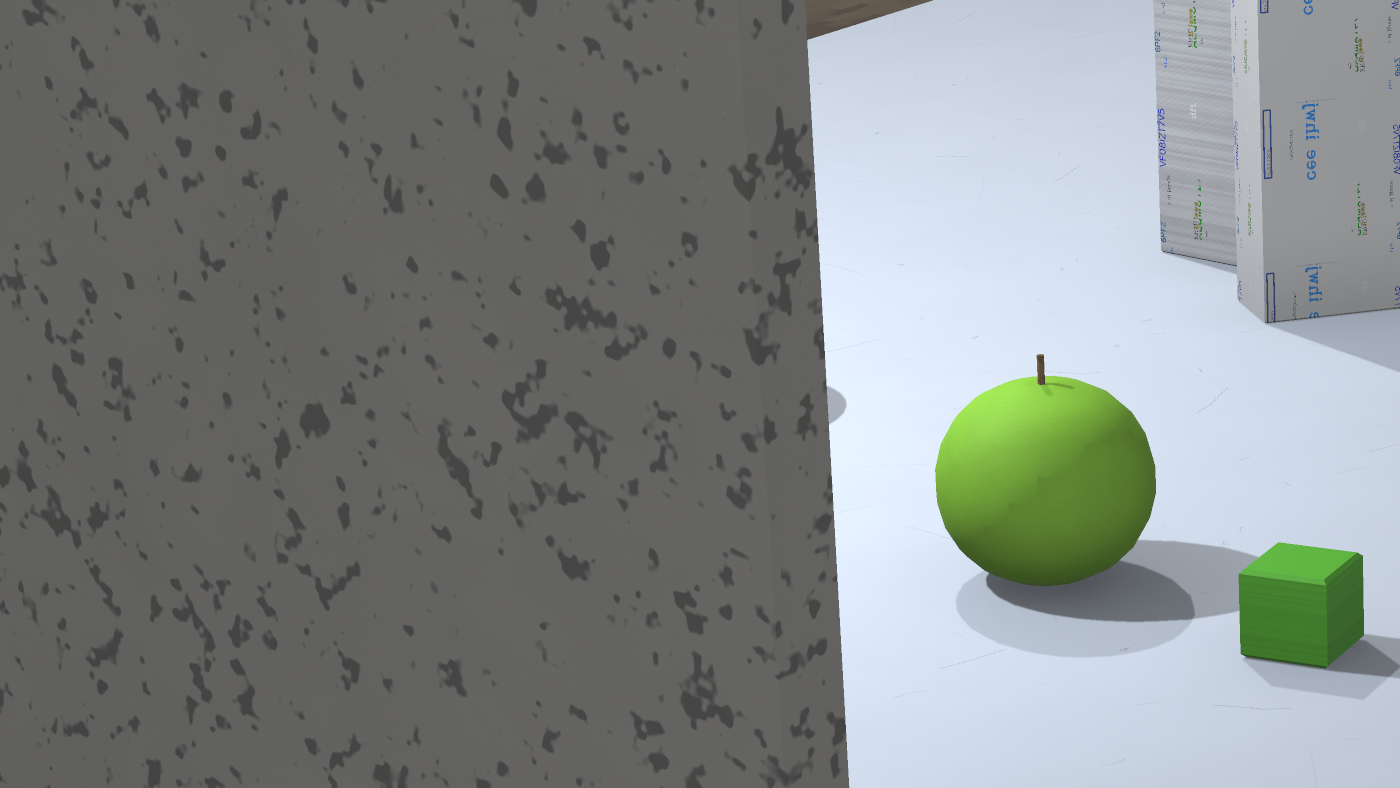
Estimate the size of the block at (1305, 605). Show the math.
True size ~ 4.2 cm
Edges: (1239, 597), (1363, 613)
Size in pixels = sqrt((1363 - 1239)**2 + (613 - 597)**2) = 125 px
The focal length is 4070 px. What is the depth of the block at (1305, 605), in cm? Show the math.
Depth = focal length * true size / size in pixels = 4070 * 4.2 / 125 = 136.8 cm
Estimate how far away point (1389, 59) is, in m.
1.654
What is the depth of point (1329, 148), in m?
1.660
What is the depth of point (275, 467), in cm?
90.2
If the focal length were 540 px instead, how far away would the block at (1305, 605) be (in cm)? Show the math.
Depth = focal length * true size / size in pixels = 540 * 4.2 / 125 = 18.1 cm
